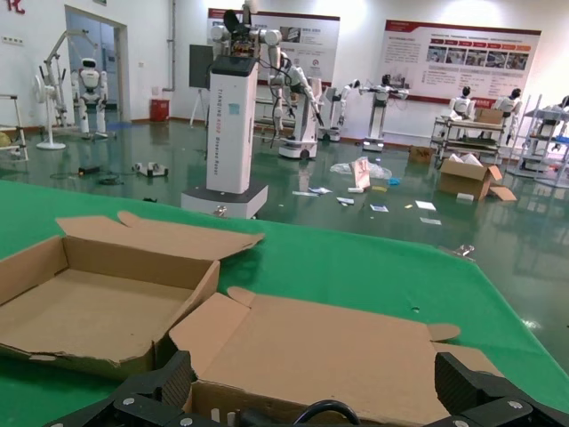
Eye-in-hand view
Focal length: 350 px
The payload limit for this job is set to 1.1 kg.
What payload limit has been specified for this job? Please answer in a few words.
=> 1.1 kg
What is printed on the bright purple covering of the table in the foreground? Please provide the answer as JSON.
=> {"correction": "The covering in the foreground is green, not purple.", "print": "No printing is apparent on it."}
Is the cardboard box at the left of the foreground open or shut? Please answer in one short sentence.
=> The cardboard box at the left is open.
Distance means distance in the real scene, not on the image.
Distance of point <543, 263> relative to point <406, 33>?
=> 5.2 metres
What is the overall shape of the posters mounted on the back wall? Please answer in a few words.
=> Rectangular
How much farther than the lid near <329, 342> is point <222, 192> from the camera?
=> 2.3 metres
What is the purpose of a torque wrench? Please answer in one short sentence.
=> A torque wrench is used to tighten a fastener to a specified torque.
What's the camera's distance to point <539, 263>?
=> 2.7 metres
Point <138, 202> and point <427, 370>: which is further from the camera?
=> point <138, 202>
